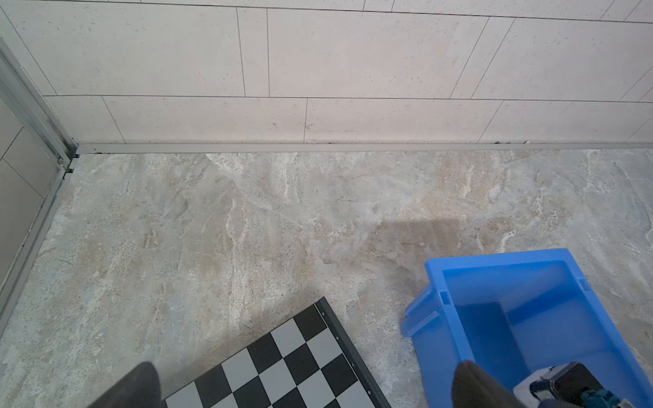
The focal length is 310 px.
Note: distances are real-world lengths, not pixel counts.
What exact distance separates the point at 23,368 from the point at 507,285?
51.7cm

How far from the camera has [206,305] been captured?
0.356m

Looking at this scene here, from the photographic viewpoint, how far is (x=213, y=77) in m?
0.421

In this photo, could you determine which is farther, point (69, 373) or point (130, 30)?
point (130, 30)

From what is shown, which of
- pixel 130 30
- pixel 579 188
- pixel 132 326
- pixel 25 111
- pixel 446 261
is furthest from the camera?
pixel 579 188

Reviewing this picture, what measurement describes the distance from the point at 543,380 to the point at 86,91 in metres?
0.604

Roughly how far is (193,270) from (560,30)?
57.0 centimetres

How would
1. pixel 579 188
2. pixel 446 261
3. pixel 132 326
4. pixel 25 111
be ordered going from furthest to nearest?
1. pixel 579 188
2. pixel 25 111
3. pixel 132 326
4. pixel 446 261

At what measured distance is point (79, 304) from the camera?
0.341 meters

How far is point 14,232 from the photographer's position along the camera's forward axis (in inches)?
15.60

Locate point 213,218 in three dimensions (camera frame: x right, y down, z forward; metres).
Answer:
(-0.157, 0.018, 0.417)

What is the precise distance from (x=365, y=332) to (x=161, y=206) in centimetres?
31.2

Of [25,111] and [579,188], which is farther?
[579,188]

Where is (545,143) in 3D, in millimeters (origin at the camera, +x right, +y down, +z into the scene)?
(379, -100, 549)

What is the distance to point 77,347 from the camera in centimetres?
31.9

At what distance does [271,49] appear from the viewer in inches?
15.76

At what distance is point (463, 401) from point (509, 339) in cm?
35.0

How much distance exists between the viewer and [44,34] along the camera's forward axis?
35.4 cm

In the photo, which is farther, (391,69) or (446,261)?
(391,69)

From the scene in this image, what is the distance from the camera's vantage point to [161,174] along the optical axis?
44.7 cm

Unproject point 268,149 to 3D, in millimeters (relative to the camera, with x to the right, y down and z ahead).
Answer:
(-96, -83, 492)

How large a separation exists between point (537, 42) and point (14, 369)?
0.725 metres

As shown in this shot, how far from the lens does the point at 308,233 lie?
42.1 cm
